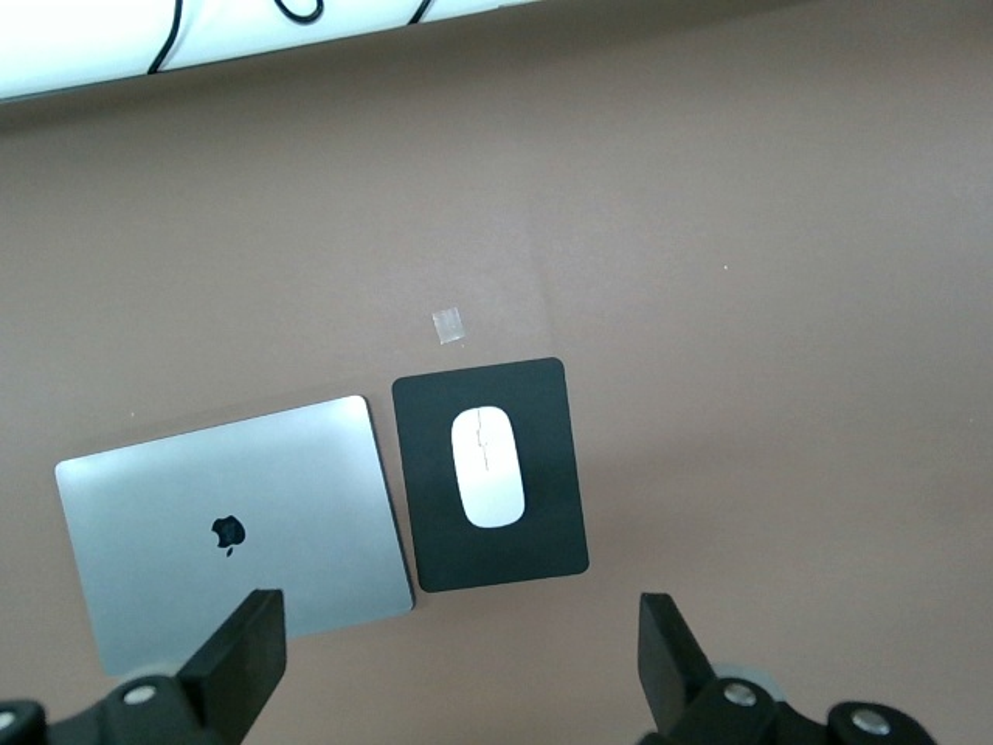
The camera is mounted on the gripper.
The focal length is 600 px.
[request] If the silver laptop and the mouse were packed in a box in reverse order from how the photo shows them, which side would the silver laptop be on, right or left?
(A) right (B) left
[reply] A
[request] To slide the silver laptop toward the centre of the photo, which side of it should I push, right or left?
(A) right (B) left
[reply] B
